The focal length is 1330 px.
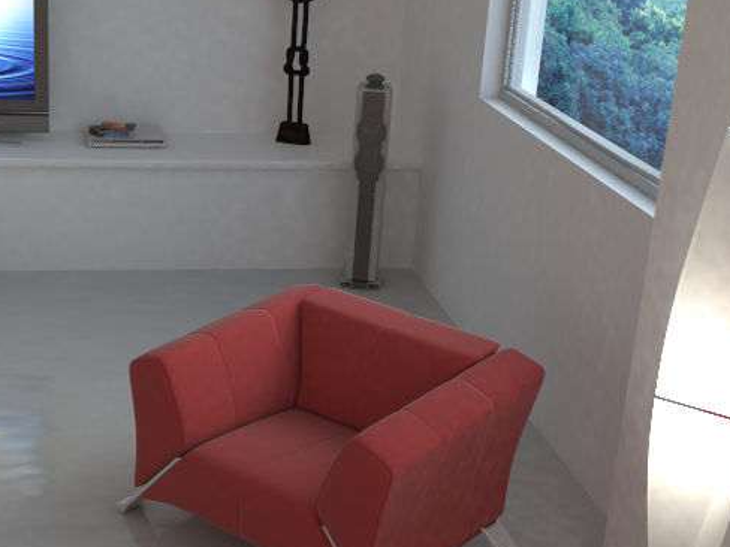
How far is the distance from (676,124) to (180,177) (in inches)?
146

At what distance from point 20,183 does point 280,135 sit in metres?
1.55

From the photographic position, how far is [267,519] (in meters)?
4.33

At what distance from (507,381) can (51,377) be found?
237 cm

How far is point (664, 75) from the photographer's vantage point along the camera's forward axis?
4943 millimetres

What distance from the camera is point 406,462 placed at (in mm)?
4062

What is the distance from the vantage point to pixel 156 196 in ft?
23.9

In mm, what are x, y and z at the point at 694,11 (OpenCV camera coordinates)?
(974, -778, 4027)

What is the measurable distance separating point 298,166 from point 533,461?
99.4 inches

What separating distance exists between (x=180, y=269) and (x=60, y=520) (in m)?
2.85

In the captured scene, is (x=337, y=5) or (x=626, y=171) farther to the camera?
(x=337, y=5)

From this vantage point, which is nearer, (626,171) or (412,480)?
(412,480)

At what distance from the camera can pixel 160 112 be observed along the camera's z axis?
25.4 ft

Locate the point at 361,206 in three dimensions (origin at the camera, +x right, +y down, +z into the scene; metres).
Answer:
(-0.02, -0.36, 7.24)

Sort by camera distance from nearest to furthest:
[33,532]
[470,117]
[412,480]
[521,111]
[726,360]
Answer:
[726,360]
[412,480]
[33,532]
[521,111]
[470,117]

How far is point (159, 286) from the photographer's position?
23.6ft

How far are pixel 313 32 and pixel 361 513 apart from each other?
4299 millimetres

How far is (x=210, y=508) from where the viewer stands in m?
4.49

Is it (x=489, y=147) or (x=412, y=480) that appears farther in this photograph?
(x=489, y=147)

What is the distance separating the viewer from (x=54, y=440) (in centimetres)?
537

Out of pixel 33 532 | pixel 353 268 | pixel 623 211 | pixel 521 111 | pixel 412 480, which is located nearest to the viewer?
pixel 412 480

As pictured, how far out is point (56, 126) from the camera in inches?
301

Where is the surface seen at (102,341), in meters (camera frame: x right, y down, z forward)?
(-1.28, 0.33, 6.39)
